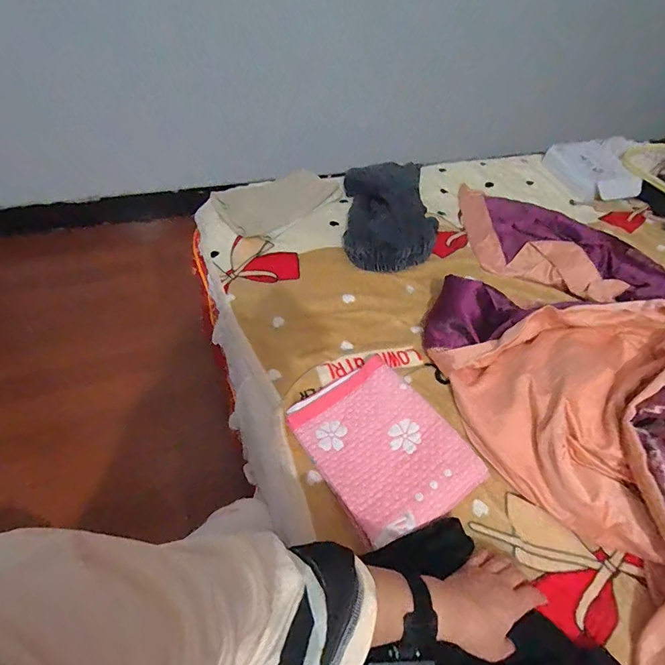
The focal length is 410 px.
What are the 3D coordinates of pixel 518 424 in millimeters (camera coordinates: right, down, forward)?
(273, 134, 605)

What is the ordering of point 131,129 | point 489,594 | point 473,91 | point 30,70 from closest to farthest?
point 489,594, point 30,70, point 131,129, point 473,91

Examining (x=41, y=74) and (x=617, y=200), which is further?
(x=617, y=200)

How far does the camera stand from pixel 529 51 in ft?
7.088

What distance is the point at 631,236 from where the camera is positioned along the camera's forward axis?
3.524ft

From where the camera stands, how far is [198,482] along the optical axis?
4.147 ft

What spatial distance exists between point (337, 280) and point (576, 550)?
58.4cm

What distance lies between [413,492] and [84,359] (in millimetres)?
1314

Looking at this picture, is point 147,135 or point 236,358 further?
point 147,135

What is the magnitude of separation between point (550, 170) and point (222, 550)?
4.406ft

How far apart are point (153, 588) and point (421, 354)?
58.9 centimetres

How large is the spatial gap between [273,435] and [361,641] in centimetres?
35.3

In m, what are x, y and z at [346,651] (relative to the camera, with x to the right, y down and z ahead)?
(0.011, 0.264, 0.341)

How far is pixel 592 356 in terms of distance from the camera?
2.016ft

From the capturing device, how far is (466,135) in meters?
2.305

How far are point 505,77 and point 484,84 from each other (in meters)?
0.198

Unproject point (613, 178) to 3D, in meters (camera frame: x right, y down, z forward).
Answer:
(0.813, -0.445, 1.194)

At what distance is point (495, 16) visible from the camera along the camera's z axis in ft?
5.933

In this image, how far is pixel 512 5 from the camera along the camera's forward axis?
5.829ft

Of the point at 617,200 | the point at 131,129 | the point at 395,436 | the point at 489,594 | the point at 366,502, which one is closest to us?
the point at 489,594

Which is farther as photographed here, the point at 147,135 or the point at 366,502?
the point at 147,135

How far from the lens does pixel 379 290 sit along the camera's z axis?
83.4 centimetres

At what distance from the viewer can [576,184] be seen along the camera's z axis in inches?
47.13
